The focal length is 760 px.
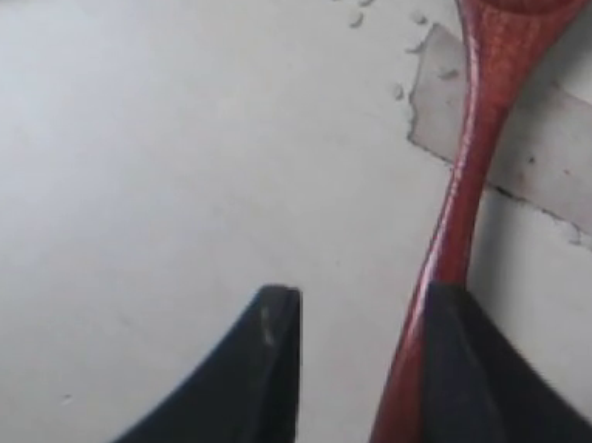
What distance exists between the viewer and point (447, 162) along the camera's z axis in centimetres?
17.3

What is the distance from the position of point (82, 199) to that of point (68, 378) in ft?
0.128

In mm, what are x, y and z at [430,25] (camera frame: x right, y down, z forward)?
(32, -47, 179)

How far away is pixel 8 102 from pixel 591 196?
0.454 feet

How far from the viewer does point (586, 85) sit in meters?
0.172

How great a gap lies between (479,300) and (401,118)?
1.78 inches

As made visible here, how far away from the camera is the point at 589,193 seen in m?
0.167

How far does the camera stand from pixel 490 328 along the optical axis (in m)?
0.101

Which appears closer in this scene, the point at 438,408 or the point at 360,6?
the point at 438,408

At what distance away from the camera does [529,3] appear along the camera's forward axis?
6.49 inches

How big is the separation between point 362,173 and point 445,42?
38 mm

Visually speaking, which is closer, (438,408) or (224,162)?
(438,408)

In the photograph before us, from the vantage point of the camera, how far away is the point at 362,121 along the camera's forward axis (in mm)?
177

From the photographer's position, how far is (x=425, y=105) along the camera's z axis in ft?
0.576

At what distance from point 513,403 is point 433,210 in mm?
90

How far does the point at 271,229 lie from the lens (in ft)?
0.575

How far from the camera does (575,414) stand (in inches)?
3.24

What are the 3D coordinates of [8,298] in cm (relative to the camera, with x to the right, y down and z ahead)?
(-6.3, 1.6, 18.0)

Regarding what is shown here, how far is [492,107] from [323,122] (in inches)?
1.56

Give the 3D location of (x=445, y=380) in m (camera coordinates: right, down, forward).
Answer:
(0.019, 0.020, 0.098)
